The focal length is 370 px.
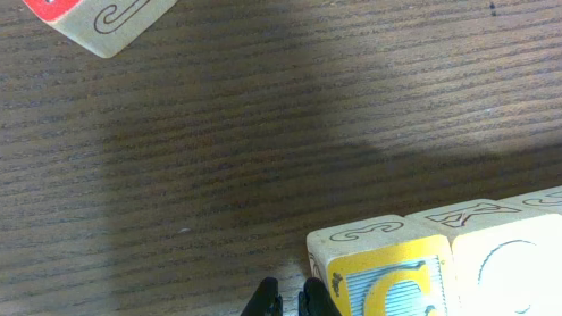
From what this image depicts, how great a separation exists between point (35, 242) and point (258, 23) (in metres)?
0.089

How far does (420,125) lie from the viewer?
11.4cm

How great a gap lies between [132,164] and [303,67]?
57 millimetres

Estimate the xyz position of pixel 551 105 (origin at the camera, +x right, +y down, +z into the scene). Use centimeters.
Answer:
(8.8, -1.7, 11.8)

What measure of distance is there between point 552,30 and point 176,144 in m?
0.124

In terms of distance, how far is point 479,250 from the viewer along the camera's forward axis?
83 mm

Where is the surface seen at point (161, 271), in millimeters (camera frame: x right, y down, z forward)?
(-35, 33, 107)

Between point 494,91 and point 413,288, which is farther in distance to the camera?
point 494,91

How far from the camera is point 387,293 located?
0.268 ft

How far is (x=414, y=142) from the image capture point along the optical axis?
114 mm

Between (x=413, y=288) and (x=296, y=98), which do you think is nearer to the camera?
(x=413, y=288)

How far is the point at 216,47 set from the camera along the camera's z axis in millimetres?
109

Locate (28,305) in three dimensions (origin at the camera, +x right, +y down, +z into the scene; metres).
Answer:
(-0.072, 0.042, 0.104)

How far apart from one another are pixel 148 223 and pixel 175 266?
0.049ft

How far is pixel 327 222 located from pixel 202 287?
0.042 meters

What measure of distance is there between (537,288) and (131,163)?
11.0cm

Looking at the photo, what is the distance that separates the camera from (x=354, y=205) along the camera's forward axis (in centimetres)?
11.2

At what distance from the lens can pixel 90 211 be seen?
10.5cm

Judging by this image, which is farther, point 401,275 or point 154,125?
point 154,125

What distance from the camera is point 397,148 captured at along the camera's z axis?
0.113 m

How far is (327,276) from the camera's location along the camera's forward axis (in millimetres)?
81
